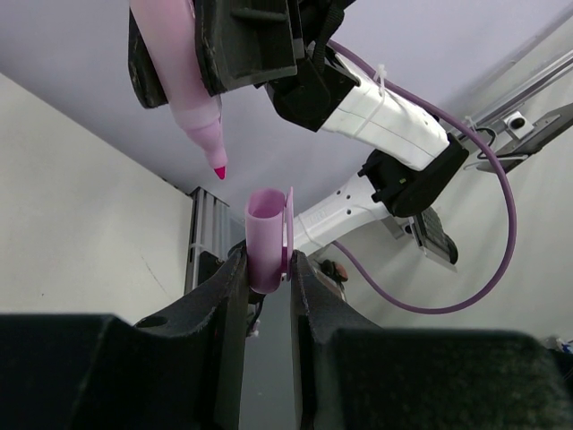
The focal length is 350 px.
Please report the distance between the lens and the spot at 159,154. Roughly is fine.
About 29 in from the camera.
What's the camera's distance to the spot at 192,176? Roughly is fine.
Its depth is about 31 in.
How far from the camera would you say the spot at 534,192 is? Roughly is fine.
43 in from the camera.
